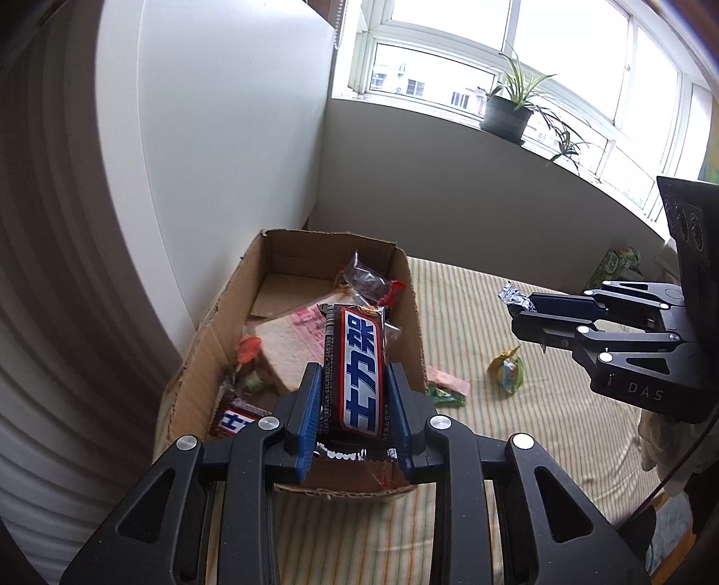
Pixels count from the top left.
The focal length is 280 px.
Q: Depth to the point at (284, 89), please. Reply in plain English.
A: The distance between the lens and the point at (284, 89) is 31.7 cm.
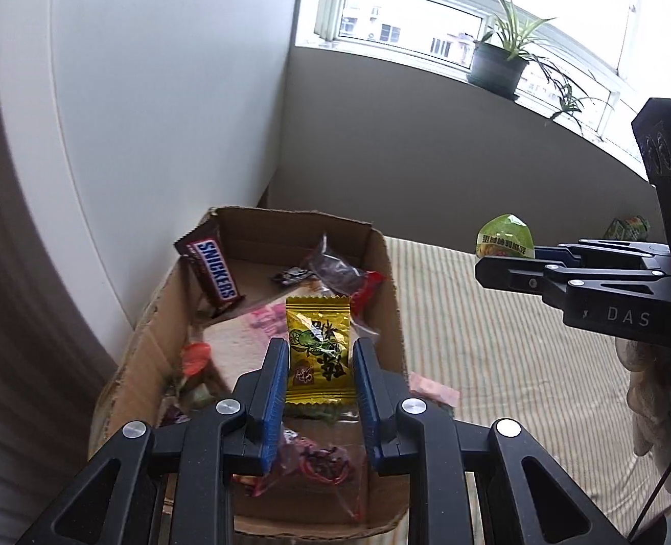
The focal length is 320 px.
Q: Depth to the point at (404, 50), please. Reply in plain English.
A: The distance between the lens and the point at (404, 50) is 111.5 cm.
